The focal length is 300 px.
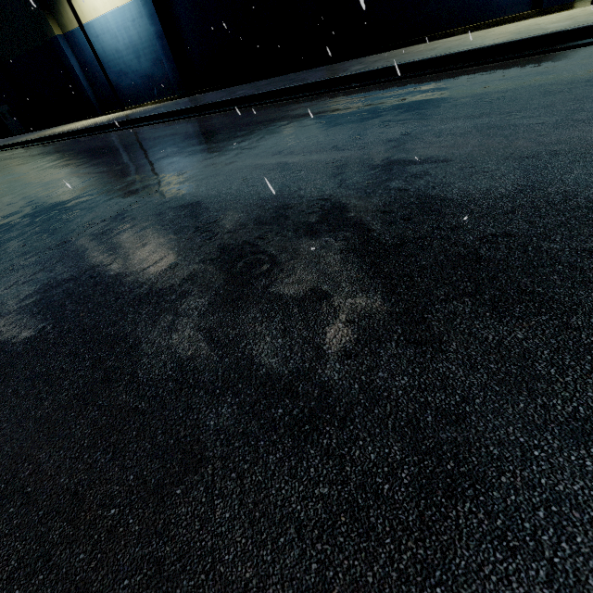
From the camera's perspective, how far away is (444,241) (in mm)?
1862

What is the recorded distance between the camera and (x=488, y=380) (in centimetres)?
113

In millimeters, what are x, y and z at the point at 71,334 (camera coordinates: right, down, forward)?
(-1458, 249, 1924)

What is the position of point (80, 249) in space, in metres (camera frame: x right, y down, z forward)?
(-2.22, -0.48, 3.04)

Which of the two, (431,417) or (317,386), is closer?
(431,417)

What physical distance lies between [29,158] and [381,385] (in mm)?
15514

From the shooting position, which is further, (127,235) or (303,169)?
(303,169)

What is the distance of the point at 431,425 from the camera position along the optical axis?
1050 millimetres

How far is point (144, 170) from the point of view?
5312 millimetres

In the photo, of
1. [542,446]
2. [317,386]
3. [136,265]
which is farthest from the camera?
[136,265]

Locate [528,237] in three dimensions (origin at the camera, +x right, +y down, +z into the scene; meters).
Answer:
(1.35, -0.34, 1.72)

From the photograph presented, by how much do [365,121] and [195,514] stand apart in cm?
528

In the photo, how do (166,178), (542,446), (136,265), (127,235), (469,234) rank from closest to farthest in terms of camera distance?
1. (542,446)
2. (469,234)
3. (136,265)
4. (127,235)
5. (166,178)

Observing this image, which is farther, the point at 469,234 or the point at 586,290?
the point at 469,234

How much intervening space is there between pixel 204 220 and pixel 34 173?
8.22 metres

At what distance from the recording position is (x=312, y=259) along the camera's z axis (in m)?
2.01

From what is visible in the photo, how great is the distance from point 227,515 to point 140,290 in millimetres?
1693

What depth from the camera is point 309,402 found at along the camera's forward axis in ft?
3.98

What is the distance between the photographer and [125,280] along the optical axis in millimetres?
2338

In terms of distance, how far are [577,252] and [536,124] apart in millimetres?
2387

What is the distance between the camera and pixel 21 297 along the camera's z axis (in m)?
2.48

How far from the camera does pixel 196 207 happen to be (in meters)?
3.29

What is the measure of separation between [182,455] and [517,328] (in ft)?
4.87
